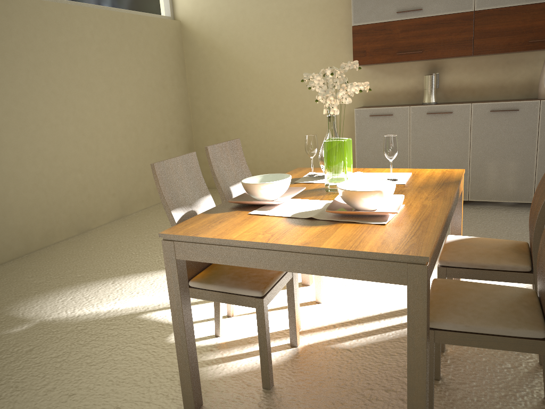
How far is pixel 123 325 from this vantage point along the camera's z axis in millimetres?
2798

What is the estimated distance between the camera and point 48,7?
432cm

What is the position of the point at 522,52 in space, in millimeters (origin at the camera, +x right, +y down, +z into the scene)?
(2412, -1462, 4557)

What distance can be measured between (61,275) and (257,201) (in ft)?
7.60

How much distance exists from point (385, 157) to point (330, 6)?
5.86 feet

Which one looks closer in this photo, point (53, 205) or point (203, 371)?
point (203, 371)

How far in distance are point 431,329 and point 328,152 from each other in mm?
945

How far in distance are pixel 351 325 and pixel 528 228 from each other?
2237 mm

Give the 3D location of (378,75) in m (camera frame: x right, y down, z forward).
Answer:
(1.16, -1.42, 5.19)

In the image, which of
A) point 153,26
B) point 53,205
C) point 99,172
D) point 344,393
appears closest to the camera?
point 344,393

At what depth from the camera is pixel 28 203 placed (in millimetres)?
4223

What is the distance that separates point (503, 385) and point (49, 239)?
395 centimetres

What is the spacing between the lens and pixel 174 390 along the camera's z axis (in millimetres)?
2151

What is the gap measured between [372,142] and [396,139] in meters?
2.74

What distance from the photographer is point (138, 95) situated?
5.44 m

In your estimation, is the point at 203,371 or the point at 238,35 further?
the point at 238,35

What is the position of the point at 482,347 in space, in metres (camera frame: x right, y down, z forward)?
(0.72, 0.49, 1.62)

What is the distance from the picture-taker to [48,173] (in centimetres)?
440

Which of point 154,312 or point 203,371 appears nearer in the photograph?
point 203,371

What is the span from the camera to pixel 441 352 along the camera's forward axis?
7.51ft

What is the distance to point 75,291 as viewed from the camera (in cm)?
334

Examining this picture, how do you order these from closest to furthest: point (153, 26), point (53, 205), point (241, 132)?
1. point (53, 205)
2. point (153, 26)
3. point (241, 132)

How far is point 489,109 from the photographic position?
449 cm
